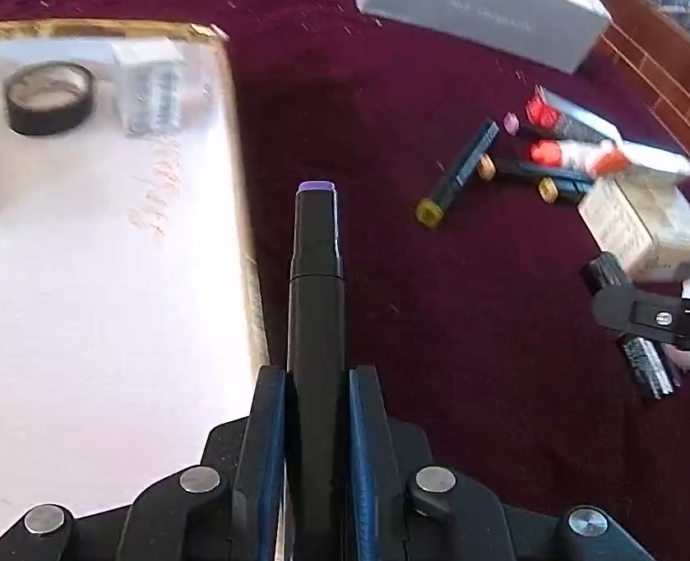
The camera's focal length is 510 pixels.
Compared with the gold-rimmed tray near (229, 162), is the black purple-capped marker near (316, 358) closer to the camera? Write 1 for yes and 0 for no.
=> 1
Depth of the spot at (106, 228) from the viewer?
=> 219 millimeters
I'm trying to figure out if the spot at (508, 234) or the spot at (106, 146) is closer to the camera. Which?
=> The spot at (106, 146)
